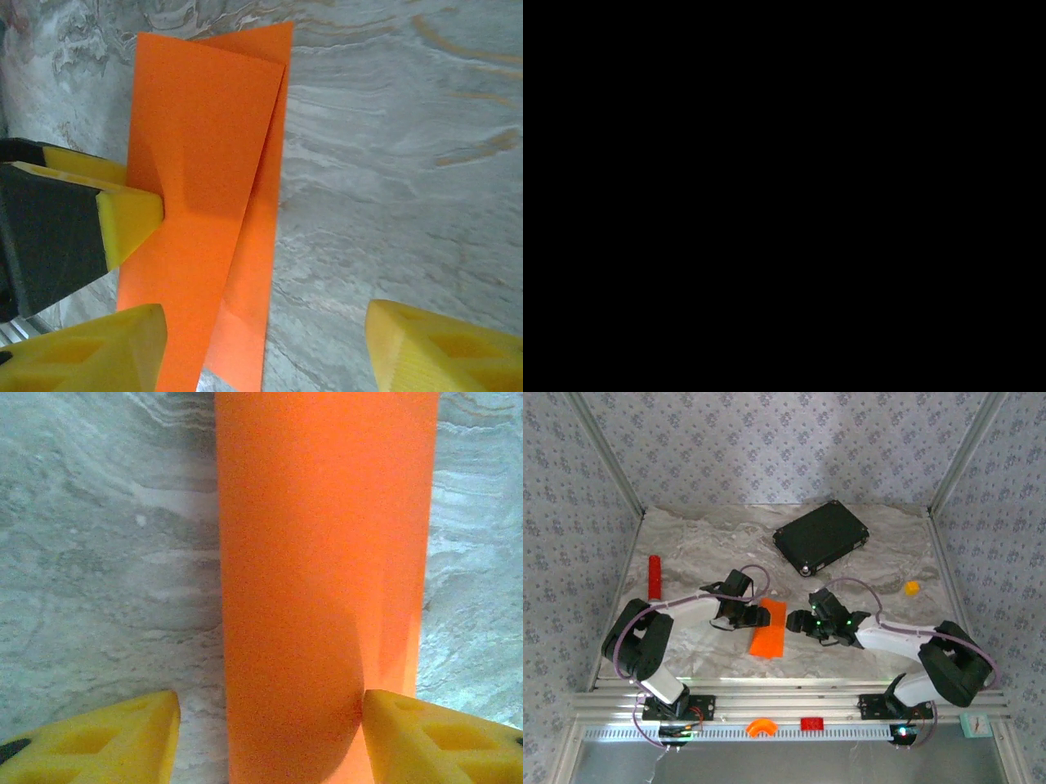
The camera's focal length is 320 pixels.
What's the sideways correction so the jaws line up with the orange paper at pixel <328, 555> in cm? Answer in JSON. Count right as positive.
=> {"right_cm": 1.6}
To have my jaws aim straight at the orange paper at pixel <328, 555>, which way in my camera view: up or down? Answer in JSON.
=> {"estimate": "up"}
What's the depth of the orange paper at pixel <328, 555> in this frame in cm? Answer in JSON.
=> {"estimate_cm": 9.0}
